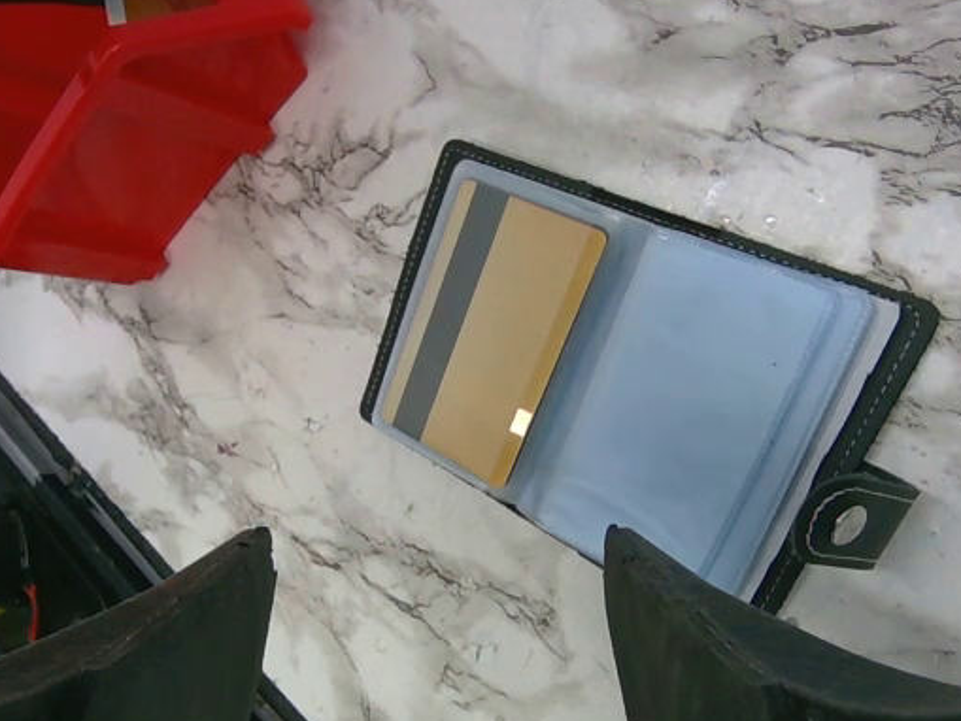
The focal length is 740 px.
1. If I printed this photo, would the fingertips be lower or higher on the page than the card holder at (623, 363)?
The fingertips are lower in the photo.
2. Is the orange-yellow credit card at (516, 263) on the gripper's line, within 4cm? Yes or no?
Yes
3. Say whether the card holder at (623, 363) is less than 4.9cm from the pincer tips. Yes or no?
No
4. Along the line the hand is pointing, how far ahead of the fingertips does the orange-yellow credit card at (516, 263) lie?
Estimated 10.9cm.
